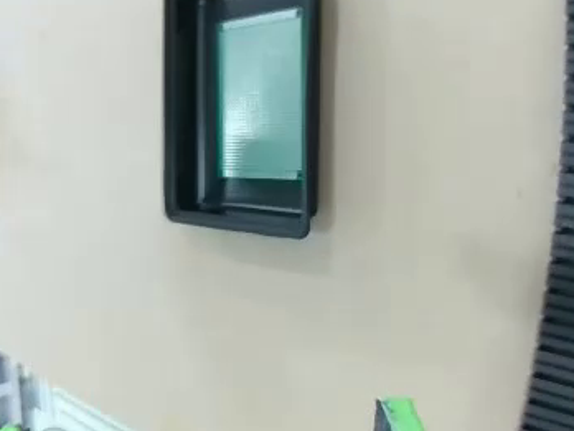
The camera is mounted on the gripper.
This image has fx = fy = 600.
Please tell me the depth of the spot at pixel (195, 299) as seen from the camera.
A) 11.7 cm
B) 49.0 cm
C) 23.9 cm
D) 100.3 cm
B) 49.0 cm
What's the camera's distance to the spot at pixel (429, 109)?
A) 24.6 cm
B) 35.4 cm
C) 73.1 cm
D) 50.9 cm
B) 35.4 cm
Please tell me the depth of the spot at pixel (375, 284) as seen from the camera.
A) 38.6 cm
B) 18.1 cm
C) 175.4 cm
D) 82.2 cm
A) 38.6 cm
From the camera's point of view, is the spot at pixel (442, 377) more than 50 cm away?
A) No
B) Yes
A) No
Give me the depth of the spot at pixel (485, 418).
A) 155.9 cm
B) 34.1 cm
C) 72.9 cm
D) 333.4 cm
B) 34.1 cm
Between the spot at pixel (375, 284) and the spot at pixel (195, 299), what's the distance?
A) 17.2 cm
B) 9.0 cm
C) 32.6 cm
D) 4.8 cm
A) 17.2 cm
